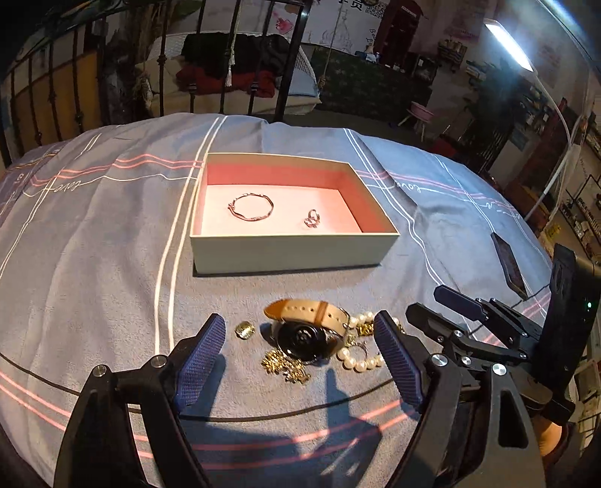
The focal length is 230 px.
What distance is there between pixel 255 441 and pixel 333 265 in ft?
0.582

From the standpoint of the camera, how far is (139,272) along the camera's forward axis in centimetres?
17.5

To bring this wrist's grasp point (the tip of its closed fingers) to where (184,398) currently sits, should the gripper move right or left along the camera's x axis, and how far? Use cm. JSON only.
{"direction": "left", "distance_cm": 4.1}

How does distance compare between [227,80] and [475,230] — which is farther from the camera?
[227,80]

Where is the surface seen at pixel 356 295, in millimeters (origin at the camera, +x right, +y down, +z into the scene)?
(55, 42, 221)

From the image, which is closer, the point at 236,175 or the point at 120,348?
the point at 120,348

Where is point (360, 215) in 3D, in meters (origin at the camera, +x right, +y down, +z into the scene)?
(0.079, -0.049, 0.292)

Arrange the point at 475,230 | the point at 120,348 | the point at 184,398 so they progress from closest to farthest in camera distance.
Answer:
the point at 184,398 < the point at 120,348 < the point at 475,230

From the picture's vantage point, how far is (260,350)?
0.549ft

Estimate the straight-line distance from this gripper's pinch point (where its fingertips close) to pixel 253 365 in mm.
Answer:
67

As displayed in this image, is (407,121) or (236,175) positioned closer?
(236,175)

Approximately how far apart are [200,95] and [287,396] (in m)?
1.364

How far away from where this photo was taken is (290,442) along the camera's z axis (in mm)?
117

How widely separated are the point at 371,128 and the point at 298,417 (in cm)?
256.1

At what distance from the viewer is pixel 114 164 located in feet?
0.842

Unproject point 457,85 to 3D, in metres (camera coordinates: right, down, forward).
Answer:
(2.048, -2.184, 1.852)

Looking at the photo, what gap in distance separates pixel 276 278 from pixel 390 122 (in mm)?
3040

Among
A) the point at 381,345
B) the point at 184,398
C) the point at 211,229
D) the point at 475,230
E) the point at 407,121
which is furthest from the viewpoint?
the point at 407,121

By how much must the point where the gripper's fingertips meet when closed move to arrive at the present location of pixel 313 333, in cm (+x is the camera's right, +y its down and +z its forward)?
(1.0, 2.4, 3.0)

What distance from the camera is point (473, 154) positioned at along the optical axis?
1.744m

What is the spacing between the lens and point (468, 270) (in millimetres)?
287

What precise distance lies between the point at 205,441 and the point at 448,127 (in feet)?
11.149

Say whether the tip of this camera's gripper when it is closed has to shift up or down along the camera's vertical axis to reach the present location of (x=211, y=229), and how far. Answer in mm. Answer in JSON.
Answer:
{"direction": "up", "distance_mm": 60}

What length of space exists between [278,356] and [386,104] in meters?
3.027

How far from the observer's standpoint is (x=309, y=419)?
0.133m

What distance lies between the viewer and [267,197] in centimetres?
29.2

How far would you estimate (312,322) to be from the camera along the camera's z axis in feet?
0.447
